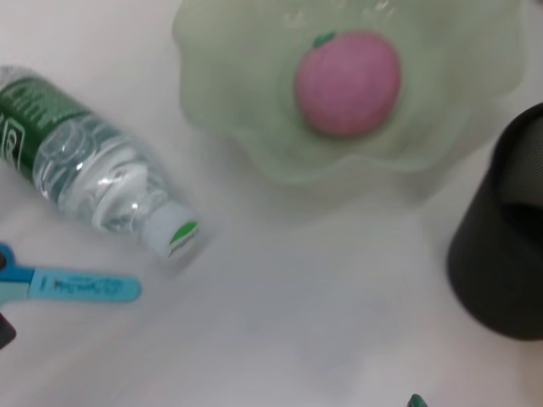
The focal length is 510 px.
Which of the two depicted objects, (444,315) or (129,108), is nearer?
(444,315)

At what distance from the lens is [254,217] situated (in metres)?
0.331

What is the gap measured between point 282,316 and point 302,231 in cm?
5.5

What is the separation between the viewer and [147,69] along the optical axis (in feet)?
1.309

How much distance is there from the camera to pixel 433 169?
33.1 cm

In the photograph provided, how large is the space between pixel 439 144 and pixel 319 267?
99 mm

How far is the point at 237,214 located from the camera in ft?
1.095

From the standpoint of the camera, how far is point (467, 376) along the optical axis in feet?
0.902

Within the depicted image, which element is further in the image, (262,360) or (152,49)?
(152,49)

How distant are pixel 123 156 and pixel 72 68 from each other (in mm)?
149

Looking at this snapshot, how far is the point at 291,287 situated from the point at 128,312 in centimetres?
10.0

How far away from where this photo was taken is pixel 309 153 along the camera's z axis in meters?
0.344

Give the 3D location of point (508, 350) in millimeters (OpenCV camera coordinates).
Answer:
(124, 78, 278)

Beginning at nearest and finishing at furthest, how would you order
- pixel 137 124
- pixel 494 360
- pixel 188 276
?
pixel 494 360, pixel 188 276, pixel 137 124

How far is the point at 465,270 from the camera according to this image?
26.6cm

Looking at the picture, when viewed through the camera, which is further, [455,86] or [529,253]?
[455,86]

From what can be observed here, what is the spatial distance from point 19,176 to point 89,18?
5.99 inches

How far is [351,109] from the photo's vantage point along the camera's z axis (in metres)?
0.307

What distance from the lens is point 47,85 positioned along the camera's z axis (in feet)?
1.105

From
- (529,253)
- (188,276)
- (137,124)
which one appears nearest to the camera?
(529,253)

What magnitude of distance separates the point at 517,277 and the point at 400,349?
0.087m

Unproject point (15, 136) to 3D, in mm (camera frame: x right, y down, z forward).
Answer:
(-158, -41, 312)

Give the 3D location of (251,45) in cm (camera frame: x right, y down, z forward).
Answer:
(-1.9, -11.6, 37.4)
